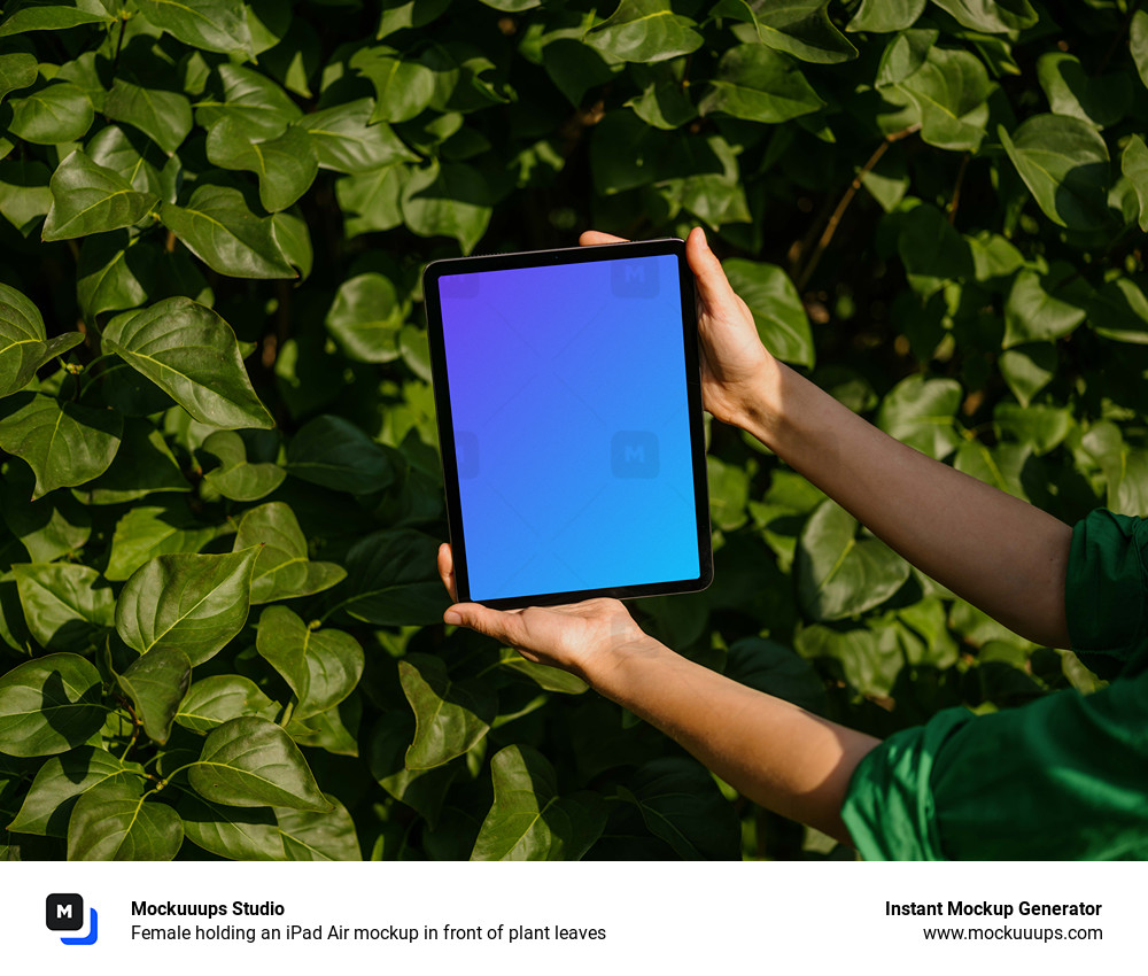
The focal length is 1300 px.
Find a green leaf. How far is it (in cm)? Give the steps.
Position in the image: (189, 361)
Endpoints: (125, 314), (272, 425)
Span in pixels = sqrt((272 - 125)^2 + (425 - 314)^2) = 184 px
True span ≈ 12.1 cm
Depth = focal length * true span / span in pixels = 1300 * 12.1 / 184 = 85.5 cm
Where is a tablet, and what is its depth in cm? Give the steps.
Position in the image: (571, 423)
Endpoints: (553, 250), (588, 595)
Span in pixels = sqrt((588 - 553)^2 + (595 - 250)^2) = 347 px
True span ≈ 24.7 cm
Depth = focal length * true span / span in pixels = 1300 * 24.7 / 347 = 92.5 cm
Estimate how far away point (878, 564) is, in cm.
105.6
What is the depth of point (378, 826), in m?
1.032
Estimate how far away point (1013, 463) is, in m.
1.105
